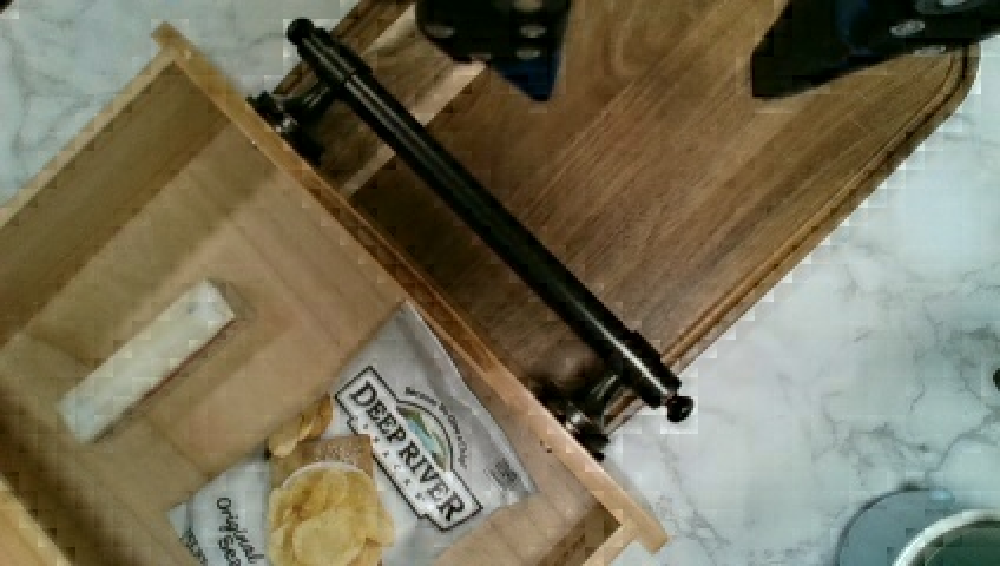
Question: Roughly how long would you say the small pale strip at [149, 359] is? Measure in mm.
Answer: Around 116 millimetres long.

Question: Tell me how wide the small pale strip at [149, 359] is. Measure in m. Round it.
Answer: Somewhere near 0.03 metres.

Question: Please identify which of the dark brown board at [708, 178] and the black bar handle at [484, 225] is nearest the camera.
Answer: the black bar handle

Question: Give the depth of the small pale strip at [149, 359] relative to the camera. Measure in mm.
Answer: It's roughly 423 millimetres from the lens.

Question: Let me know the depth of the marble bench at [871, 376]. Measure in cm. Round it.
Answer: Around 44 centimetres.

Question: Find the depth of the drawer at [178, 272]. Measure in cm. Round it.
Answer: 46 centimetres.

